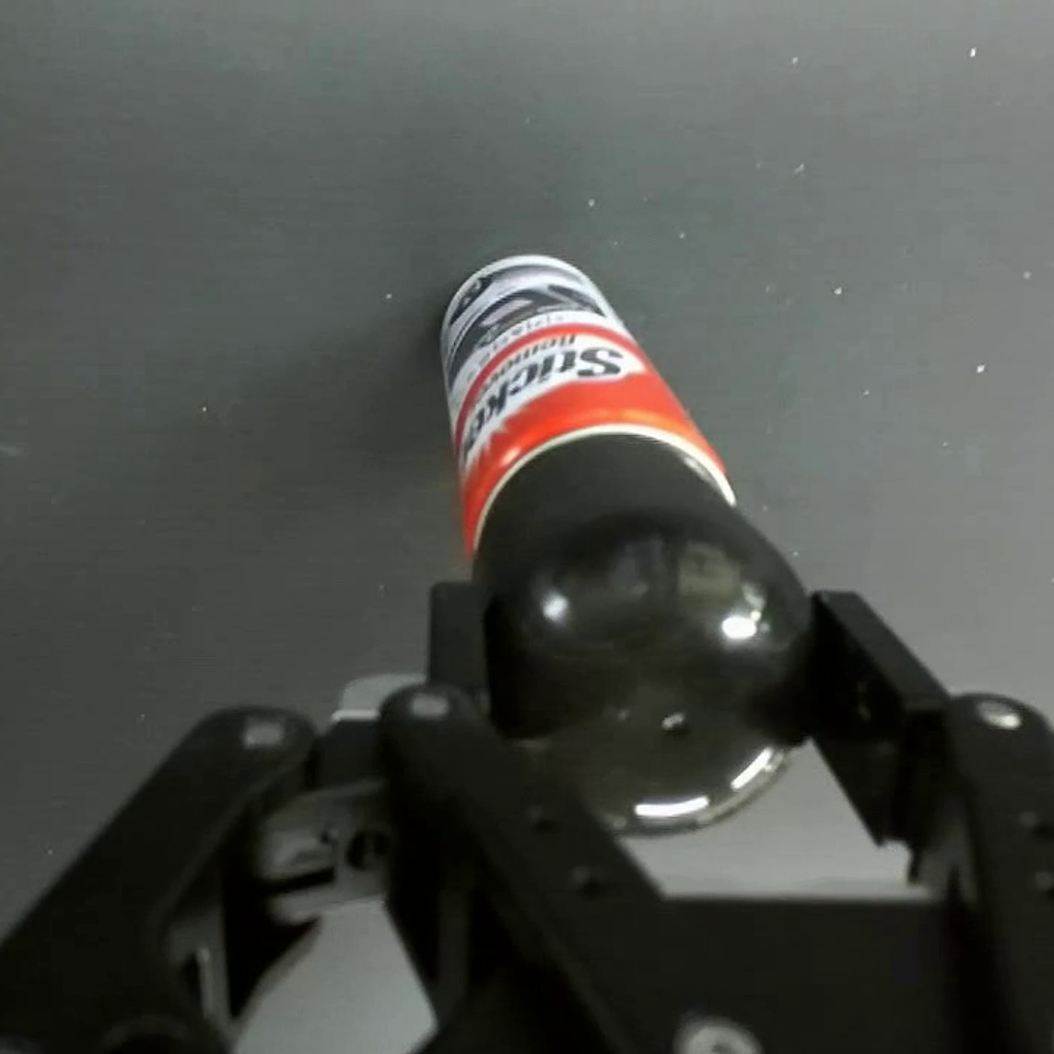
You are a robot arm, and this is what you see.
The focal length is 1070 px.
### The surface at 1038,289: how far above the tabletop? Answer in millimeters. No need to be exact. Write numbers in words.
Zero millimetres

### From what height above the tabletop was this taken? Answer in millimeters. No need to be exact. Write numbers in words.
Three hundred twenty-five millimetres

